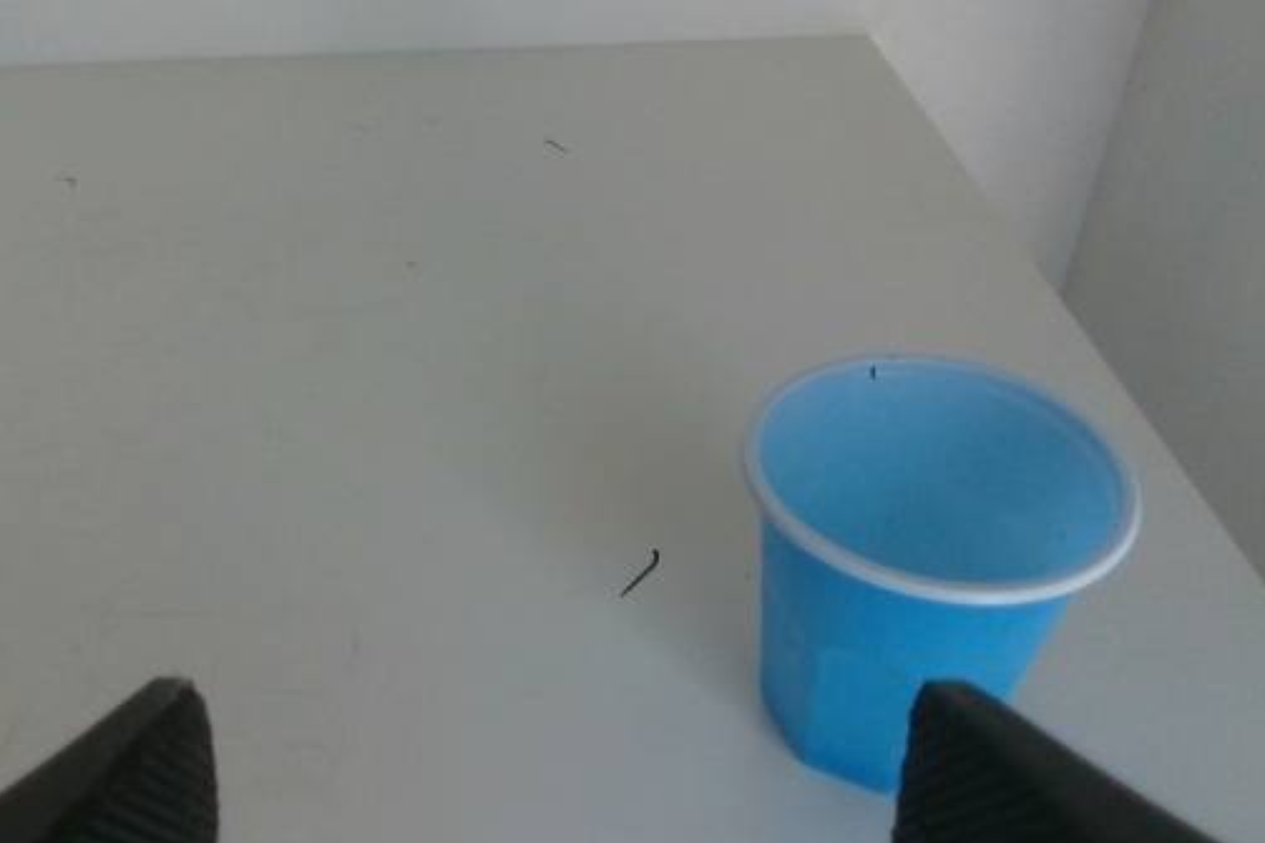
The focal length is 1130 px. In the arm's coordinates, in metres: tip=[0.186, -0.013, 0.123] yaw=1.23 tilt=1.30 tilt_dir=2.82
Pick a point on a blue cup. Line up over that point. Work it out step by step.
Blue cup: pixel (946, 491)
Going straight down, the gripper lands: below the picture
Gap right in the picture ≈ 0.086 m
Gap up in the picture ≈ 0.122 m
Picture right, in the arm's axes = (cos(yaw), sin(yaw)) = (cos(1.23), sin(1.23)) = (0.334, 0.942)
Picture up, in the arm's axes = (-sin(yaw), cos(yaw)) = (-0.942, 0.334)
Move = gap right × picture right + gap up × picture up = 0.086 × (0.334, 0.942) + 0.122 × (-0.942, 0.334) = (-0.086, 0.122) m
Target = tip + move = (0.186, -0.013) + (-0.086, 0.122) = (0.100, 0.109) m
Distance to move = √((-0.086)² + 0.122²) = 0.149 m
Lined up already (within 0.02 m)? 0.149 ≥ 0.02, so no
